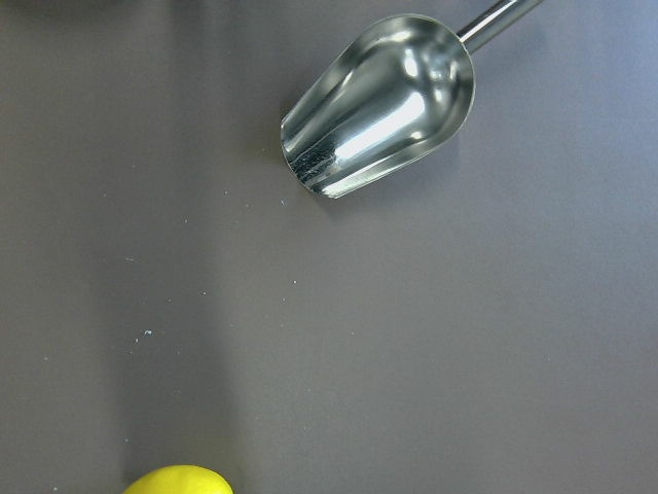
estimated depth of the spot at pixel (527,89) - 378 millimetres
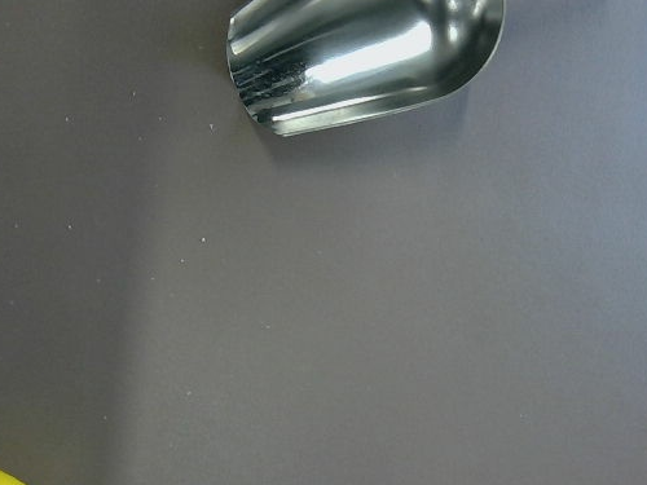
estimated depth of the spot at pixel (221,369) - 342 millimetres
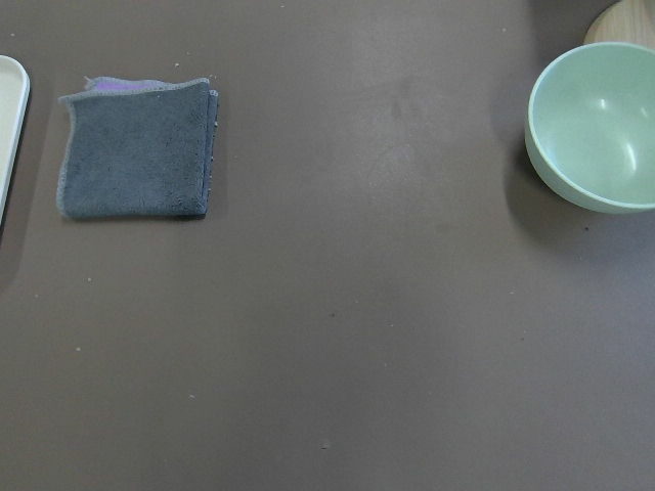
estimated depth of the spot at pixel (522,267) - 367 millimetres
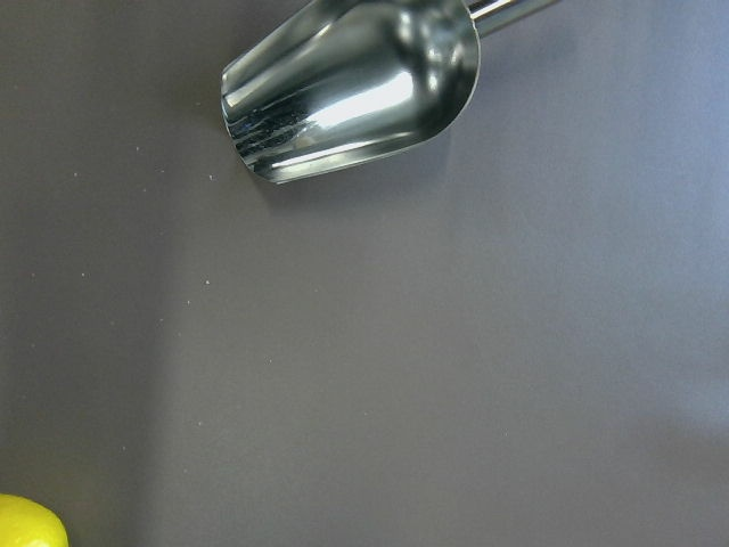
estimated depth of the spot at pixel (165,42) - 302 millimetres
